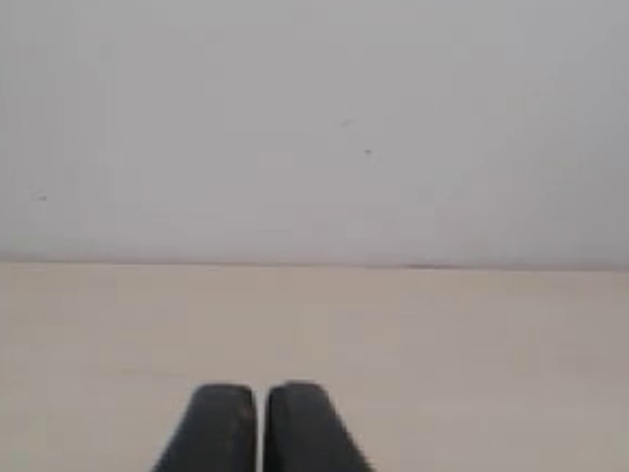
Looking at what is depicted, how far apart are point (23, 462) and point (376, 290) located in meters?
0.26

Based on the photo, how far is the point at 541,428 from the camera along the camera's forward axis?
1.847ft

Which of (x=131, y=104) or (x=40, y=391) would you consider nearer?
(x=40, y=391)

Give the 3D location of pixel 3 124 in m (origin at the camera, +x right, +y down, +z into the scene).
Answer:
(-0.198, -0.071, 0.679)

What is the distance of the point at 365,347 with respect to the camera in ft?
2.05

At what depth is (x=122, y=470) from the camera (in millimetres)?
507

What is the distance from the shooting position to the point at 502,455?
539 mm

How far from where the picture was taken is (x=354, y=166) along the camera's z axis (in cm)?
70.9

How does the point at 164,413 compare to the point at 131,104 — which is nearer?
the point at 164,413

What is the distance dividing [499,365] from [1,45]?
353mm

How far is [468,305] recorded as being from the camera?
0.68 meters

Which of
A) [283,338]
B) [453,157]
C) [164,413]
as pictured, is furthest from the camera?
[453,157]

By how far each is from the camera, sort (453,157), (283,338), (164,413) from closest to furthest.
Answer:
(164,413) < (283,338) < (453,157)

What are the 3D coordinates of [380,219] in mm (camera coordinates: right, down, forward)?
(44, -11, 727)

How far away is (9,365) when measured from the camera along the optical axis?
0.58 m

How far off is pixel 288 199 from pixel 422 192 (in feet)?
0.29

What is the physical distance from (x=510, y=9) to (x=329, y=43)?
112 mm

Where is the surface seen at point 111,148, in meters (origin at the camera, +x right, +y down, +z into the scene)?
(-0.131, -0.056, 0.692)

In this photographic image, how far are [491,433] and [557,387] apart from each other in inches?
2.50

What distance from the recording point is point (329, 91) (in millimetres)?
685

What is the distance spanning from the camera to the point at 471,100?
693 millimetres

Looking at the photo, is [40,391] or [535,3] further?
[535,3]

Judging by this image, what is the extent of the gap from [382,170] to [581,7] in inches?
6.27
